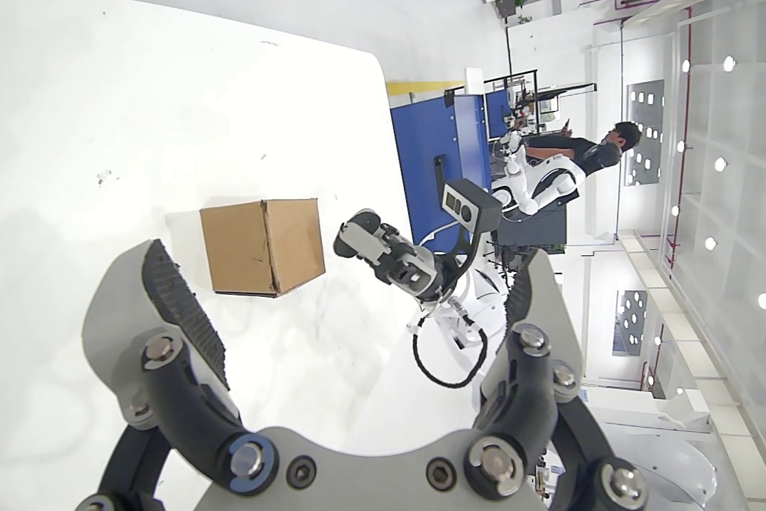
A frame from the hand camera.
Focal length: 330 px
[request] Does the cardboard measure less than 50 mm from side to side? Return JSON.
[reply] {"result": false}
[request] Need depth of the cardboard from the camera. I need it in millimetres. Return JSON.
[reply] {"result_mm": 282}
